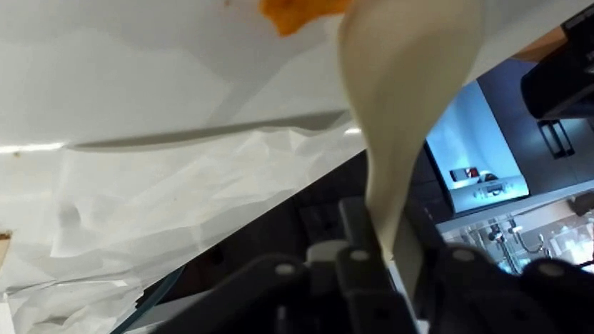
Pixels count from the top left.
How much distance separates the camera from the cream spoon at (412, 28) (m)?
0.138 meters

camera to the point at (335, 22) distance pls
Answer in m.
0.146 meters

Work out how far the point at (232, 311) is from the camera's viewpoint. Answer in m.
0.103 meters

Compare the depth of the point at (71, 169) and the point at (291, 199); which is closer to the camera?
the point at (71, 169)

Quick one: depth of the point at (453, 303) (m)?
0.113 meters

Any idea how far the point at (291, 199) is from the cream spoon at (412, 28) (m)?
1.380 meters

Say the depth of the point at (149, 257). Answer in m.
0.382 meters

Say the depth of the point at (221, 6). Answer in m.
0.120 meters

